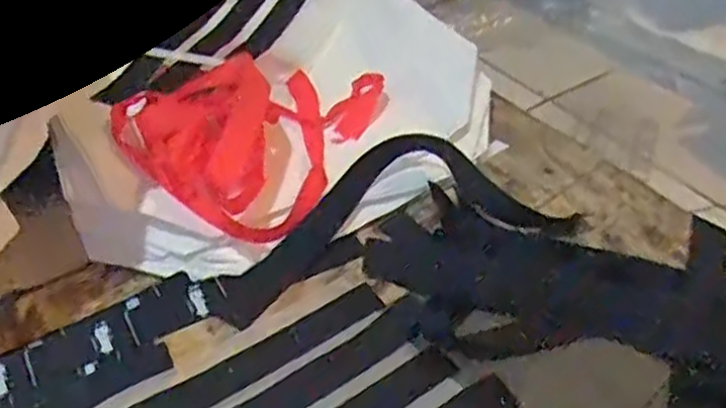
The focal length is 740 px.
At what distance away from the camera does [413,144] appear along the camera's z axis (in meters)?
0.558

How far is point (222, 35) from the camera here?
2.195 ft

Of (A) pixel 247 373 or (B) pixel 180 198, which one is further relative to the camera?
(B) pixel 180 198

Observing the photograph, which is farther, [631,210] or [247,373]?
[631,210]

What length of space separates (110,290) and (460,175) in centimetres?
25.8

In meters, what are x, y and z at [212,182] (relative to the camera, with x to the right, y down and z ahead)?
(-0.104, -0.015, 0.511)

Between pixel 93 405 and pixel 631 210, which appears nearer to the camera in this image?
pixel 93 405

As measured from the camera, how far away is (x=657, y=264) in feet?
1.657

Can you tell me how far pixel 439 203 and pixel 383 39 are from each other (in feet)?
0.686

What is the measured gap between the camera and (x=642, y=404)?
1.396ft

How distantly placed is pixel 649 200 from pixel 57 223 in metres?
0.428

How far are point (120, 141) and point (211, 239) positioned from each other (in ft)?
0.363

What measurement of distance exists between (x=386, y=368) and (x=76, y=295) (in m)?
0.215

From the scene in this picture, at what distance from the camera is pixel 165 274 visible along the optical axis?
1.655 ft

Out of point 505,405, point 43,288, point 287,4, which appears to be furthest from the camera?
point 287,4

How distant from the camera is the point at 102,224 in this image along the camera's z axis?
509mm

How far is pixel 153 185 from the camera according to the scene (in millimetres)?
518

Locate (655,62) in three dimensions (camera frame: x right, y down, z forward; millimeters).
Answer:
(619, -300, 1568)

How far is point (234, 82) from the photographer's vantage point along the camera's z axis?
1.775 ft

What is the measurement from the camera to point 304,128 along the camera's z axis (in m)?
0.597

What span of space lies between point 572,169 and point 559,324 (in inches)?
5.94

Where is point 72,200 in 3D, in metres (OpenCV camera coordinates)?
(-0.207, -0.003, 0.528)

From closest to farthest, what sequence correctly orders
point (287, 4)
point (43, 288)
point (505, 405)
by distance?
1. point (505, 405)
2. point (43, 288)
3. point (287, 4)
